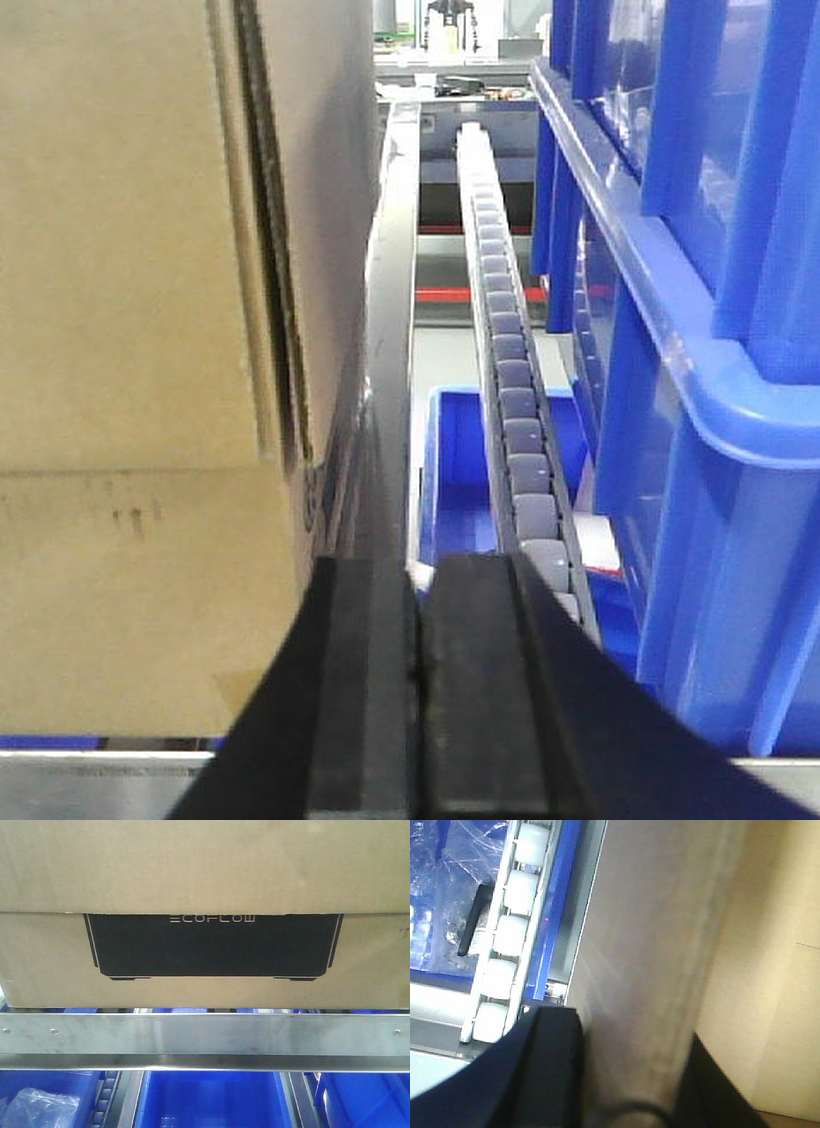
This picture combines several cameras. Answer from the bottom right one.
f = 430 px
I'd like to know the width of the rollers at x=515, y=888. Answer: 23 mm.
In terms of depth, which comes first from the camera: the box at x=654, y=932 or the rollers at x=515, y=888? Answer: The box.
How long does the rollers at x=515, y=888 measure from end to end? Answer: 33 mm.
